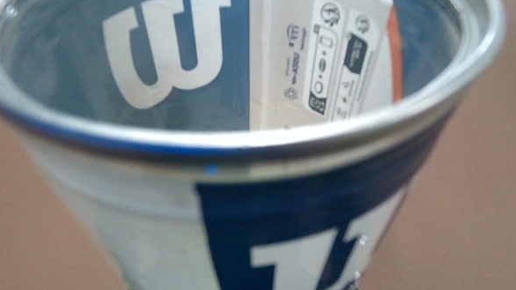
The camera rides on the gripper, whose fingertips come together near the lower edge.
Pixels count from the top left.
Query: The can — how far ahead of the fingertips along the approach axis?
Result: Along the tool axis, the can sits beyond the tool tip by 1.4 centimetres.
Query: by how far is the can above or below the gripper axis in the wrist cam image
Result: In the tool frame, the up-or-down offset from the tool line to the can is 8.6 centimetres up.
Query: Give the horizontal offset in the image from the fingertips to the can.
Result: The side offset from the fingertips to the can works out to 0.7 centimetres to the left.
